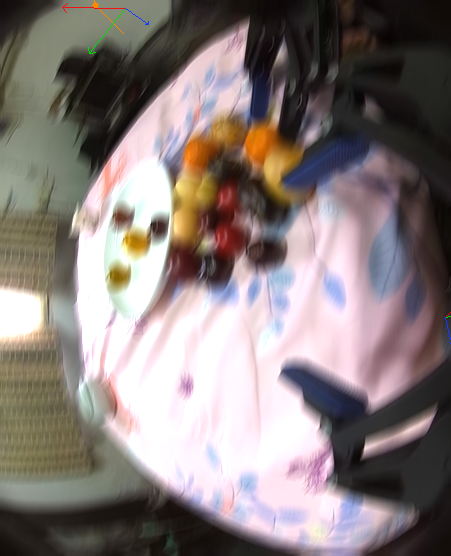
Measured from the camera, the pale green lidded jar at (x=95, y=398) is 43.6 centimetres away.
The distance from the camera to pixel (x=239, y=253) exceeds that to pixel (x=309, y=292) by 4.9 centimetres.
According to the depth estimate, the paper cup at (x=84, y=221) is 49.9 centimetres from the camera.
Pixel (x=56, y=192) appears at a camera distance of 101.0 centimetres.
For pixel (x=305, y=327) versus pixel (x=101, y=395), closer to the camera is pixel (x=305, y=327).
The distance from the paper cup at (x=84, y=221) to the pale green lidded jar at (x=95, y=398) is 48.7 centimetres.
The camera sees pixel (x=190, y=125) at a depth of 27.3 centimetres.
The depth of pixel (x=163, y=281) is 24.7 centimetres.
